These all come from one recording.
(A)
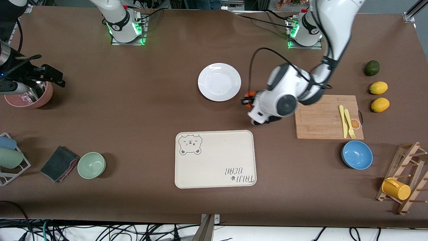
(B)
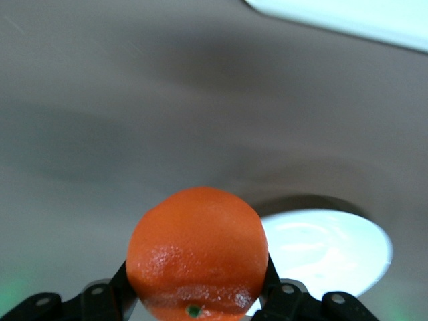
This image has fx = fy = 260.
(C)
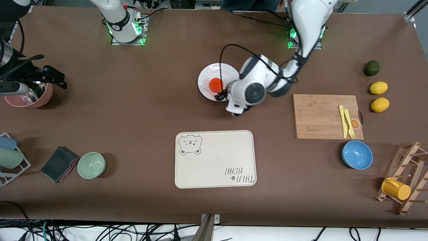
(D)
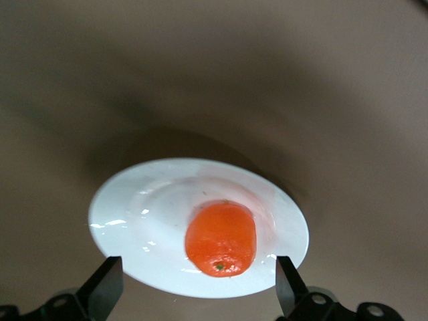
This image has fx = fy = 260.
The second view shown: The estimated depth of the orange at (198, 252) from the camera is 4.7 in.
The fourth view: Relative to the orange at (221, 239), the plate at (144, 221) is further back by 2.3 in.
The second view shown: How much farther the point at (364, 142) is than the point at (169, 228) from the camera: 5.0 in.
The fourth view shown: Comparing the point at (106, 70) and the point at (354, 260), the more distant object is the point at (354, 260).
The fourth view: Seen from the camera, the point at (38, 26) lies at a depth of 7.3 in.
